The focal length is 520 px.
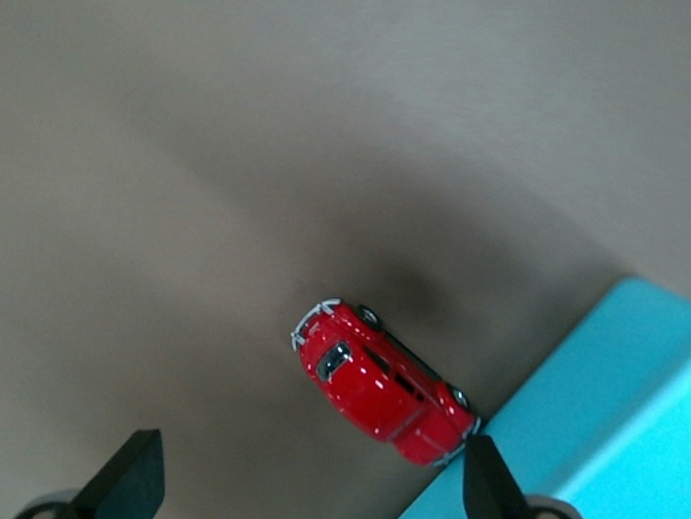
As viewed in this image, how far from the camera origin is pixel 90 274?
0.31m

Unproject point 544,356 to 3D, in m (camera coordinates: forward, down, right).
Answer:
(0.282, 0.054, 0.110)

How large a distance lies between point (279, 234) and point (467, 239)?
0.10 meters

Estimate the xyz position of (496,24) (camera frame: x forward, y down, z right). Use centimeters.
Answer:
(24.4, -11.3, 7.2)

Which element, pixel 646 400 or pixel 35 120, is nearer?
pixel 646 400

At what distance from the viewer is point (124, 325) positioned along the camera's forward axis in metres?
0.31

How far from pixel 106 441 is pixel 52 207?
0.504ft

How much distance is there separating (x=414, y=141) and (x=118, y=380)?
231 mm

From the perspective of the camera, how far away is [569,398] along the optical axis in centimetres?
23.3

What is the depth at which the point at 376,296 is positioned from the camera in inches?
11.26

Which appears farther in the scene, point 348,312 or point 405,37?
point 348,312

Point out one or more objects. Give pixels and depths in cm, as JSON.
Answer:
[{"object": "red beetle toy", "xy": [382, 384], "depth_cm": 25.9}, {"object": "blue box", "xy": [614, 404], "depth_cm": 19.9}]

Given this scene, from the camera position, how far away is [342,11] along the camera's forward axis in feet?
0.83

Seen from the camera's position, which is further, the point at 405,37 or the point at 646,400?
the point at 405,37

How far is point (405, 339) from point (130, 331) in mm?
165

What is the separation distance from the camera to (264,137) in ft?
0.89

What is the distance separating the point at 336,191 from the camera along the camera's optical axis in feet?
0.90

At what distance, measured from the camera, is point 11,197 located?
0.987 ft
